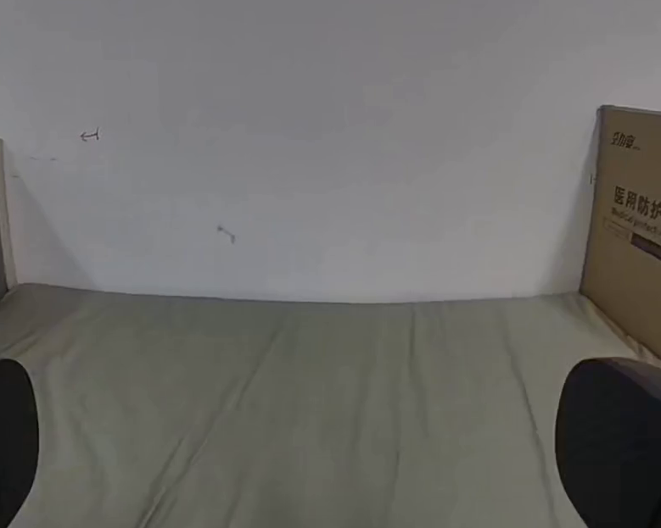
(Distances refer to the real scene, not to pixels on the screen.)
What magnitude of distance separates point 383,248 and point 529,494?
26.71 inches

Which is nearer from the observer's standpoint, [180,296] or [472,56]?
[472,56]

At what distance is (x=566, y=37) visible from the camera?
98.8cm

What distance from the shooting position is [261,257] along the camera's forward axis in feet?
3.750

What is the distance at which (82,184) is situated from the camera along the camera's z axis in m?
1.057

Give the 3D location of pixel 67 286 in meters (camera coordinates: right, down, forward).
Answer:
(-0.680, 0.087, 1.151)

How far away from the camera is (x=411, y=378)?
880 mm

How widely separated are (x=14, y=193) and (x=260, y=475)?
940 millimetres

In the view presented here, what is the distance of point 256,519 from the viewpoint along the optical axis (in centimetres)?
55.8

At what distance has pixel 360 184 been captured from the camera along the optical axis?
1.091 meters

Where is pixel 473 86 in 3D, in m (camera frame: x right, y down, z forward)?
(0.334, -0.394, 1.022)

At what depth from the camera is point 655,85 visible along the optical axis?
1.041 metres

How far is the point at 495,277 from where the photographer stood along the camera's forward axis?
120.0 cm

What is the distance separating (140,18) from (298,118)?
43.3 centimetres

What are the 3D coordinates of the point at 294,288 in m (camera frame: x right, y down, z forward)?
(-0.085, 0.061, 1.175)

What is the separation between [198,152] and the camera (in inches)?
41.13

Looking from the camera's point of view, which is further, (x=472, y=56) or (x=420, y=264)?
(x=420, y=264)

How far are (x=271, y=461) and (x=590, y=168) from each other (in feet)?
3.299

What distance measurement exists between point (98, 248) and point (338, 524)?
2.894ft

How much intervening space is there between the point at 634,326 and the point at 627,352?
100 millimetres
